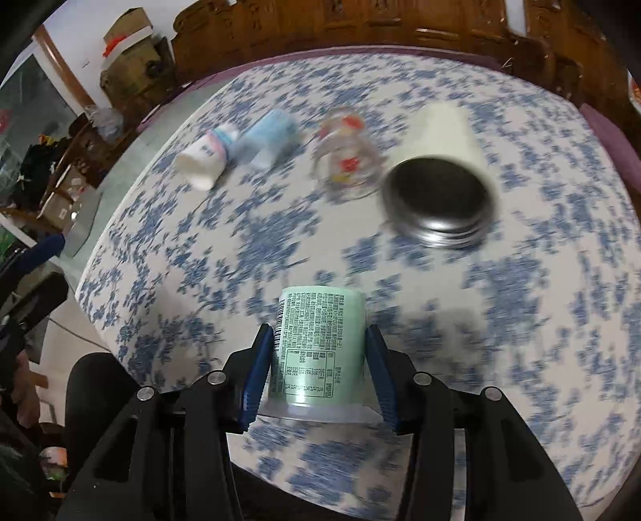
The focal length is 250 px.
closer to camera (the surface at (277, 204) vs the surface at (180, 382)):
the surface at (180, 382)
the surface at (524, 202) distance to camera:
189 mm
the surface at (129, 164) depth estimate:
514 mm
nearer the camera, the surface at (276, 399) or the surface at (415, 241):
the surface at (276, 399)
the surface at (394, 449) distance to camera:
137 mm
